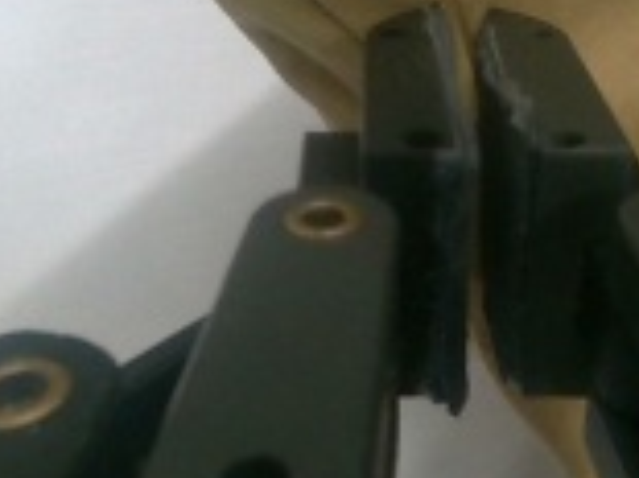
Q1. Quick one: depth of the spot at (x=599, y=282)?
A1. 8 cm

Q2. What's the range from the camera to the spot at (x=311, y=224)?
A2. 8 cm

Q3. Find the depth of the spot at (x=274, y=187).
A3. 21 cm

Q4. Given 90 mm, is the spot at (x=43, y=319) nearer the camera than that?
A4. nope

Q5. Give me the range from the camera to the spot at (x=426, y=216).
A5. 8 cm

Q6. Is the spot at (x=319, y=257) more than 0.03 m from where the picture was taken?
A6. yep

